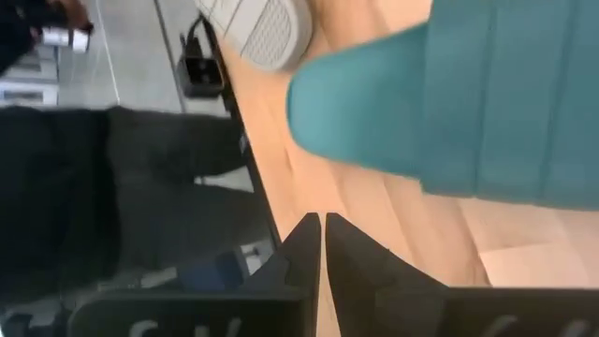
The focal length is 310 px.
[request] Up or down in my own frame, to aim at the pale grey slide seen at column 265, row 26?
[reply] up
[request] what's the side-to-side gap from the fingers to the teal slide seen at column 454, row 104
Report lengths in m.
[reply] right: 0.059m
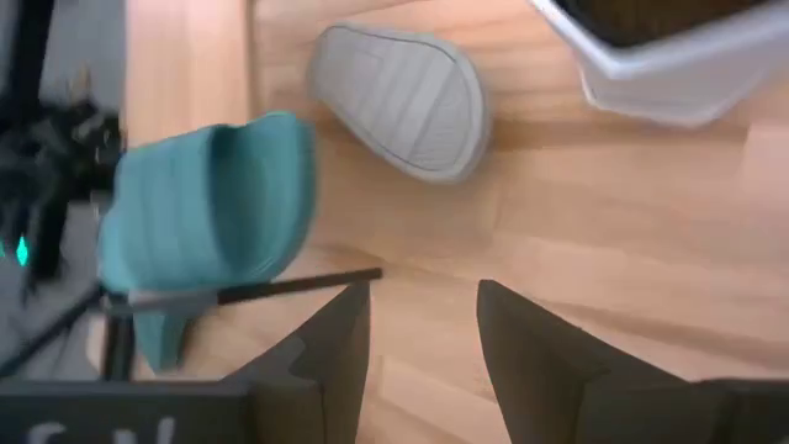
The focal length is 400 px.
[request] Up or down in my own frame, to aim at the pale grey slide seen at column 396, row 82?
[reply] up
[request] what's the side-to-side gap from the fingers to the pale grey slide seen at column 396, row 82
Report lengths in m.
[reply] left: 0.007m
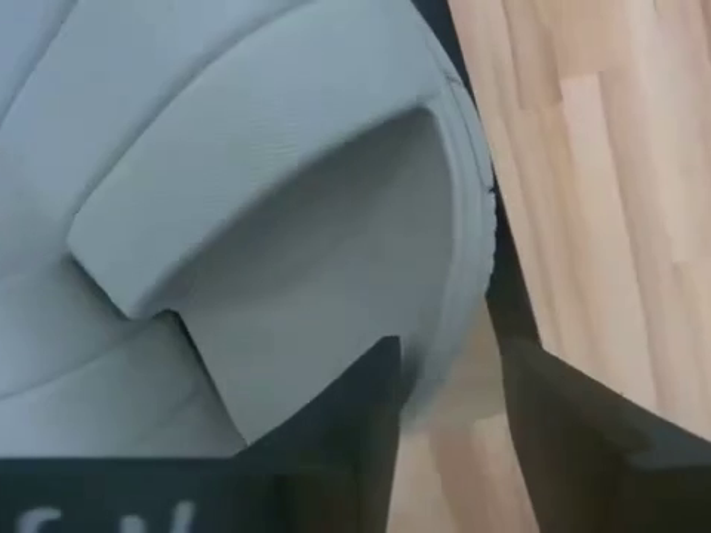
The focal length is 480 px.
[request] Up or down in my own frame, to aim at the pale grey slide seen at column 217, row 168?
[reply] up
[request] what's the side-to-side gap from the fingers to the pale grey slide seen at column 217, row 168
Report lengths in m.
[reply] left: 0.048m
